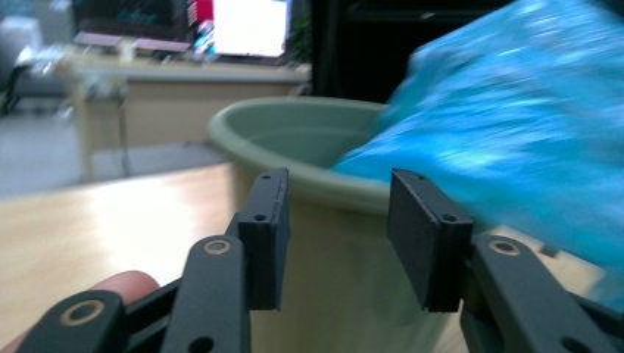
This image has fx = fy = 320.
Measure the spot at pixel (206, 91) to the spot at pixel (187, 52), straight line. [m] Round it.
0.45 m

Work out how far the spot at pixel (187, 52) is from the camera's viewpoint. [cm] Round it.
200 cm

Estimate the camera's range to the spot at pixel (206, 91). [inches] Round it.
69 in

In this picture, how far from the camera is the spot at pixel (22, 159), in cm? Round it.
214 cm

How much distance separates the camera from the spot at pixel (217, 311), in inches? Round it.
2 in

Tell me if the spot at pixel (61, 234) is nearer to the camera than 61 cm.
yes

